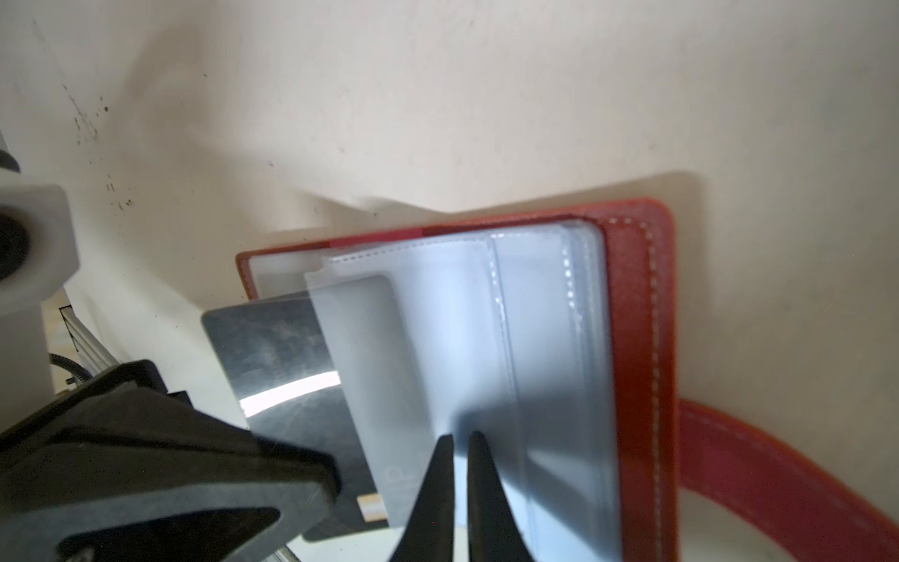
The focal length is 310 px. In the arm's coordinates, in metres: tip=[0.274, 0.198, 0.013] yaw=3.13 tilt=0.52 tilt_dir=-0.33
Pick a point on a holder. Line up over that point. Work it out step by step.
Holder: pixel (637, 341)
Going straight down, the gripper lands at: (469, 438)
Error right in the picture ≈ 0.040 m
Error up in the picture ≈ 0.043 m
Picture right, in the arm's axes = (cos(yaw), sin(yaw)) = (cos(3.13), sin(3.13)) = (-1.000, 0.012)
Picture up, in the arm's axes = (-sin(yaw), cos(yaw)) = (-0.012, -1.000)
Move = error right × picture right + error up × picture up = 0.040 × (-1.000, 0.012) + 0.043 × (-0.012, -1.000) = (-0.041, -0.043) m
New position = tip + move = (0.274, 0.198) + (-0.041, -0.043) = (0.233, 0.155) m
Length of the move = √((-0.041)² + (-0.043)²) = 0.059 m
Lined up already (within 0.02 m)? 0.059 ≥ 0.02, so no
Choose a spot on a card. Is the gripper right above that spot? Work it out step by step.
Card: pixel (272, 350)
Going straight down, the gripper lands at: (469, 438)
Error right in the picture ≈ -0.061 m
Error up in the picture ≈ 0.024 m
Picture right, in the arm's axes = (cos(yaw), sin(yaw)) = (cos(3.13), sin(3.13)) = (-1.000, 0.012)
Picture up, in the arm's axes = (-sin(yaw), cos(yaw)) = (-0.012, -1.000)
Move = error right × picture right + error up × picture up = -0.061 × (-1.000, 0.012) + 0.024 × (-0.012, -1.000) = (0.061, -0.025) m
New position = tip + move = (0.274, 0.198) + (0.061, -0.025) = (0.335, 0.173) m
Length of the move = √(0.061² + (-0.025)²) = 0.066 m
Lined up (within 0.02 m)? 0.066 ≥ 0.02, so no
